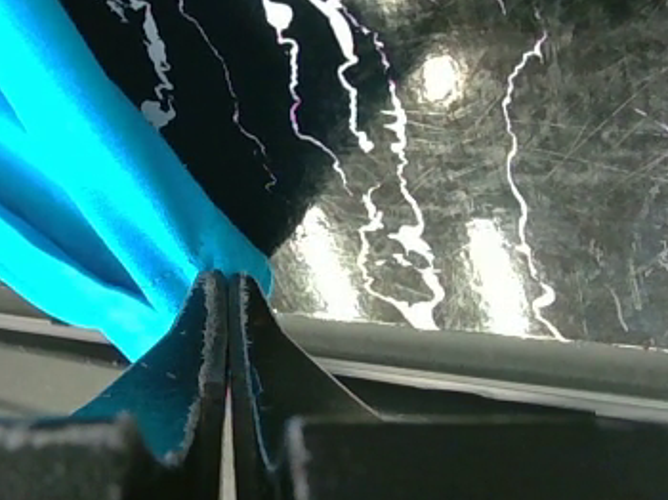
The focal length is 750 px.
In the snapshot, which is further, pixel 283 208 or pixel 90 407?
pixel 283 208

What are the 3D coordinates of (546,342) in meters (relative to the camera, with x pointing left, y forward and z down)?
(-0.056, 0.211, 0.024)

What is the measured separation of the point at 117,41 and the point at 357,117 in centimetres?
7.0

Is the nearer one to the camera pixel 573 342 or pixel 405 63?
pixel 405 63

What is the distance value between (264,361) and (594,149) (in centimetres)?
9.9

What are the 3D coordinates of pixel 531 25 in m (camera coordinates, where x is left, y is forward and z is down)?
(-0.039, 0.151, -0.045)

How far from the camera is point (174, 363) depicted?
9.7 centimetres

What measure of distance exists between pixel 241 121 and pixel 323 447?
0.560ft

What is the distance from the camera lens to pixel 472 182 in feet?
0.601

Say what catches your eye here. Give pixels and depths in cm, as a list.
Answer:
- metal rail (535, 369): 21.9 cm

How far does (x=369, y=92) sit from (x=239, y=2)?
37mm

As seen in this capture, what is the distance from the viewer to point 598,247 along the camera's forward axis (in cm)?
18.2

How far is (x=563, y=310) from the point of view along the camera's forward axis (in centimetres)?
19.9

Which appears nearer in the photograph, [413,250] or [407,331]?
[413,250]

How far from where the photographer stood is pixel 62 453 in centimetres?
3.3

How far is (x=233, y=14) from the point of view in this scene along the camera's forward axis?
176mm

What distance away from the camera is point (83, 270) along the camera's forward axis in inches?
10.40

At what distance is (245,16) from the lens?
0.574 ft
